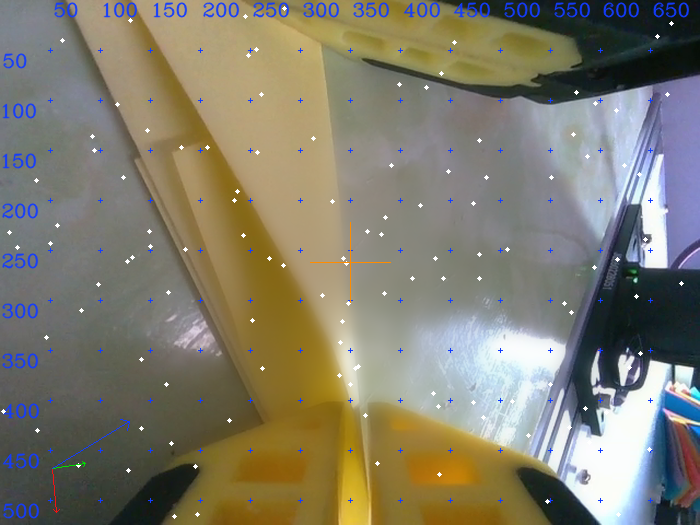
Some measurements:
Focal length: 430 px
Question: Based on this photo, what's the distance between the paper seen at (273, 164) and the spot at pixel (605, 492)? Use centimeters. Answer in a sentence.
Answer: The distance from the paper seen at (273, 164) to the spot at pixel (605, 492) is 40.3cm.

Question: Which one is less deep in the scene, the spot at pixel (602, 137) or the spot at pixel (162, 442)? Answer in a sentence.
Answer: Between the spot at pixel (602, 137) and the spot at pixel (162, 442), the lens is nearest to the spot at pixel (162, 442).

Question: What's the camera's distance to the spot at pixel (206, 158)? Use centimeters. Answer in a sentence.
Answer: Measured from the camera, the spot at pixel (206, 158) is 7.5cm away.

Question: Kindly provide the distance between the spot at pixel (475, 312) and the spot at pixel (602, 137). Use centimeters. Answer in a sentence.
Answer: Measured point to point, the spot at pixel (475, 312) and the spot at pixel (602, 137) are 21.5cm apart.

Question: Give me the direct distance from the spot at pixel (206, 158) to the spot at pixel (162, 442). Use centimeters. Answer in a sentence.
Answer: Taking depth into account, the spot at pixel (206, 158) and the spot at pixel (162, 442) are 4.9cm apart.

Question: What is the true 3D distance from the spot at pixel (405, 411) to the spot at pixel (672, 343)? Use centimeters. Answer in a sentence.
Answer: The distance separating the spot at pixel (405, 411) and the spot at pixel (672, 343) is roughly 29.1cm.

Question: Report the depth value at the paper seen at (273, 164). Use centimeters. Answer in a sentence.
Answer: The range from the camera to the paper seen at (273, 164) is 8.6cm.

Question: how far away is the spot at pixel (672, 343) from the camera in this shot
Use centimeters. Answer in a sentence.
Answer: From the look of it, the spot at pixel (672, 343) is 28.8cm from the camera.

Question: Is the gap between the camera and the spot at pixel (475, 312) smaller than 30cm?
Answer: Yes.

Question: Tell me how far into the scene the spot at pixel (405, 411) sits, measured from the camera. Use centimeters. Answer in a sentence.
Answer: In this image, the depth of the spot at pixel (405, 411) is roughly 8.5cm.

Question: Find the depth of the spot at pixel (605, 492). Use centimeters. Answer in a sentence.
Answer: From the look of it, the spot at pixel (605, 492) is 34.8cm from the camera.

